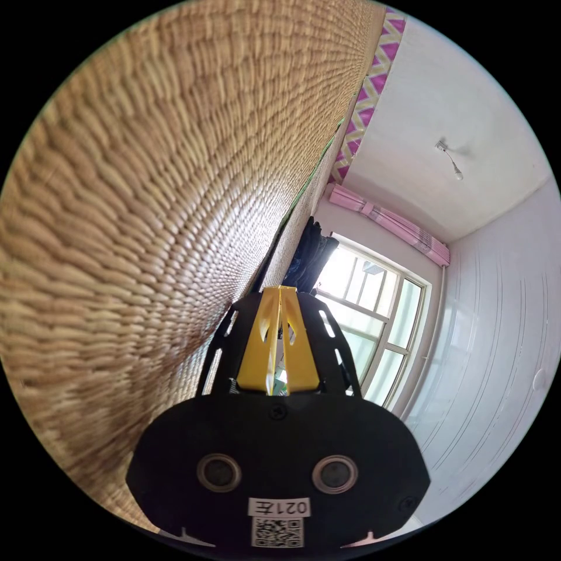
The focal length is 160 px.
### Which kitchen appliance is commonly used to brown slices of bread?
A toaster

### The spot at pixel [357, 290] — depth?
3.02 m.

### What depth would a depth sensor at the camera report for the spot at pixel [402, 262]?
2.82 m.

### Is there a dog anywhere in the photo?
No, there isn't.

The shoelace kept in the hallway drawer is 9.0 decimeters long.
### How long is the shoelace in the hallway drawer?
The shoelace is 9.0 decimeters long.

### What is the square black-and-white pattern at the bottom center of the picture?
A QR code

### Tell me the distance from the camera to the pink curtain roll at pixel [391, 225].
2.69 m.

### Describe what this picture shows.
A fisheye view from a black and yellow gripper beside a large woven surface, in a pale room with a window, a rolled pink curtain and a bare ceiling light.

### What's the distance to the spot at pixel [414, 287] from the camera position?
3.09 m.

